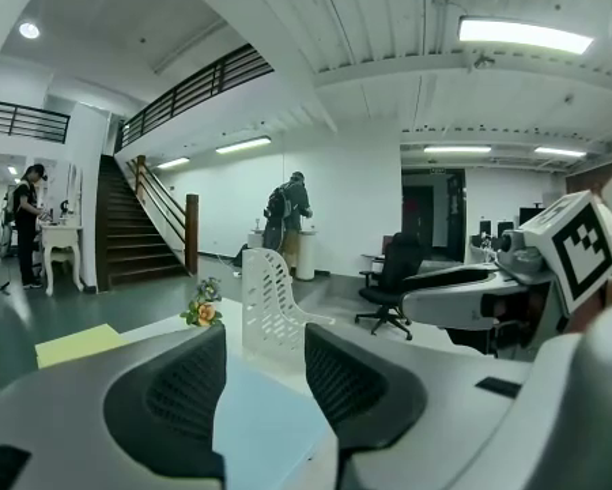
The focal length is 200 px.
Prompt: Do you have the file holder in sight? Write 1 for yes and 0 for no.
Response: 1

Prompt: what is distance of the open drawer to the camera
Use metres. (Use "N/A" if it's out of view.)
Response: N/A

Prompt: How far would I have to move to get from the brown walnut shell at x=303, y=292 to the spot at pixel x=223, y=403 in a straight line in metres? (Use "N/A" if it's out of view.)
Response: N/A

